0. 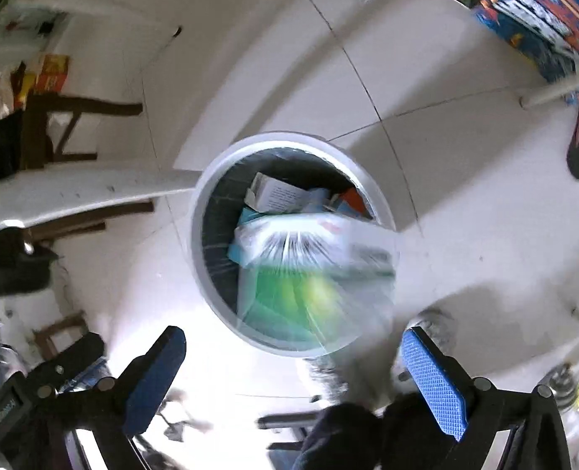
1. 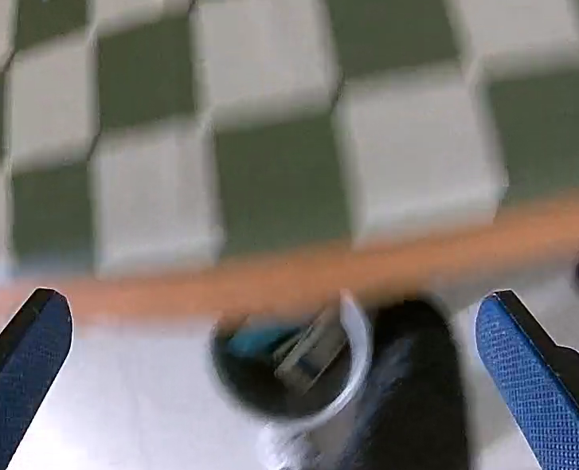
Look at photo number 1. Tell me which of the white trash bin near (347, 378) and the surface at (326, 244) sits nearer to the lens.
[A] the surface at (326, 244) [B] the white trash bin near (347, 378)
A
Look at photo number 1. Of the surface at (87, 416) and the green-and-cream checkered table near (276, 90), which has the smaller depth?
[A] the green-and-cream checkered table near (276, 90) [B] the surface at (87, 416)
A
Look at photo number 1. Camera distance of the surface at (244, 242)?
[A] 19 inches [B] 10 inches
B
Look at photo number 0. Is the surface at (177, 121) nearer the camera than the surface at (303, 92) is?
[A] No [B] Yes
A
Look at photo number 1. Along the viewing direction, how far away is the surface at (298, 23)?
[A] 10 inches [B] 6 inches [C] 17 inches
A
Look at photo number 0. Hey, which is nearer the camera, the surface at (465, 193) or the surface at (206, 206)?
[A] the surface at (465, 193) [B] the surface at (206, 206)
B
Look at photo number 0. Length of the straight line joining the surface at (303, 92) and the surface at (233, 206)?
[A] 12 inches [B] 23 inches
A
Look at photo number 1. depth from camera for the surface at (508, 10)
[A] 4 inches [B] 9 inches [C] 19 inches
B
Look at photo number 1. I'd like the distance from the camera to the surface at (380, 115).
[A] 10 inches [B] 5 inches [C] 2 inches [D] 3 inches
A
